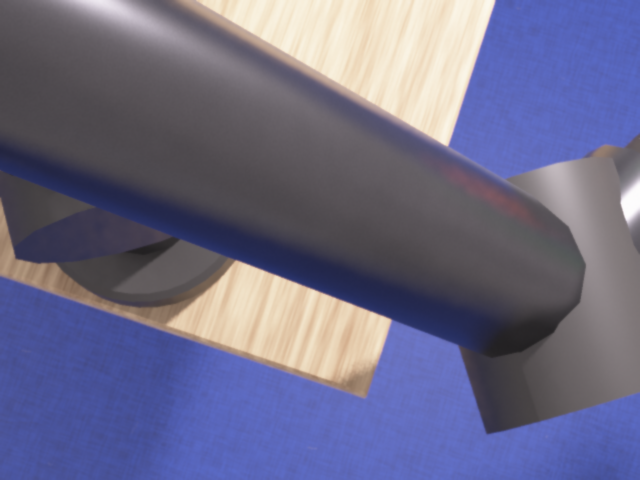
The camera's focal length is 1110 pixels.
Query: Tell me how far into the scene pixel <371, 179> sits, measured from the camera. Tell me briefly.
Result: The image puts pixel <371, 179> at a depth of 14.9 inches.
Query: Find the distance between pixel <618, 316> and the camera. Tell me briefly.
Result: In camera coordinates, pixel <618, 316> has a depth of 18.5 inches.
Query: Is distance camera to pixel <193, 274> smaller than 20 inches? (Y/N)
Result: N
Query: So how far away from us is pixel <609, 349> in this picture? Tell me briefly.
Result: From the lens, pixel <609, 349> is about 18.4 inches away.
